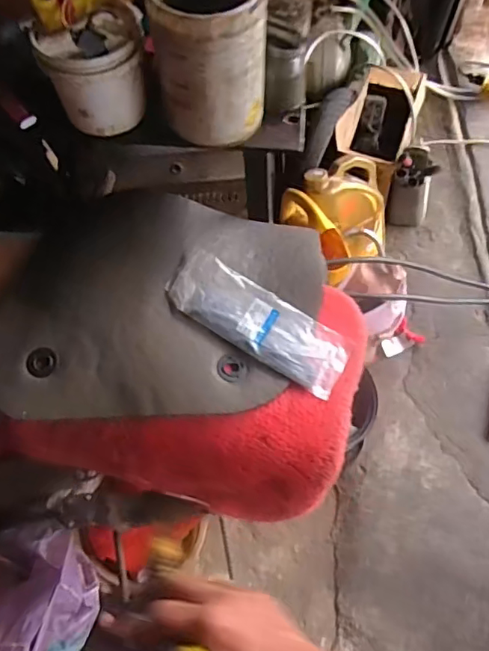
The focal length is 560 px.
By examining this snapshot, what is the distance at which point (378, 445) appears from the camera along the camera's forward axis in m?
1.27

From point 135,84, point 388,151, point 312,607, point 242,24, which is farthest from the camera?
point 388,151

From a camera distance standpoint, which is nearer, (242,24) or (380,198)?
(242,24)

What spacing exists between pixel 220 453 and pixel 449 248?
3.280ft

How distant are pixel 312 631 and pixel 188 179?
914 mm

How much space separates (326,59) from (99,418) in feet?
3.70

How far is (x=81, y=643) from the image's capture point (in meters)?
1.00

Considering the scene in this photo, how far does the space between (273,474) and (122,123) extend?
0.51 m

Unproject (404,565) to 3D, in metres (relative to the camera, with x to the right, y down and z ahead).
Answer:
(0.329, 0.494, 1.134)

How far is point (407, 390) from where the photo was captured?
130.9 cm

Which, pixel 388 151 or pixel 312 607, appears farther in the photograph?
pixel 388 151

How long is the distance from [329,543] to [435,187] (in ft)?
3.28

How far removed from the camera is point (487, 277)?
139.0 cm

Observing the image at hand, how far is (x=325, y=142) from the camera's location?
4.377ft

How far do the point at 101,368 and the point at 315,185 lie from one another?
2.489ft

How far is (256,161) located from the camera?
830 millimetres

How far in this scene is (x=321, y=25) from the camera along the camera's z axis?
138.6cm

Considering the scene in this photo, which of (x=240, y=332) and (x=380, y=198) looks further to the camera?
(x=380, y=198)

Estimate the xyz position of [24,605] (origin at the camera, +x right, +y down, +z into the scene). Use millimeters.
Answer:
(-361, 460, 917)

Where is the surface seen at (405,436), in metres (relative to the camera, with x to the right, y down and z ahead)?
(0.370, 0.255, 1.268)

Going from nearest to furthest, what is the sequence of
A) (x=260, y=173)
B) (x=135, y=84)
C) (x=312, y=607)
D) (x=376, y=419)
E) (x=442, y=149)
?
(x=135, y=84), (x=260, y=173), (x=312, y=607), (x=376, y=419), (x=442, y=149)

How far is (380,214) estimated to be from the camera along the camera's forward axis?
54.40 inches

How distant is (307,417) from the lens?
2.407 feet
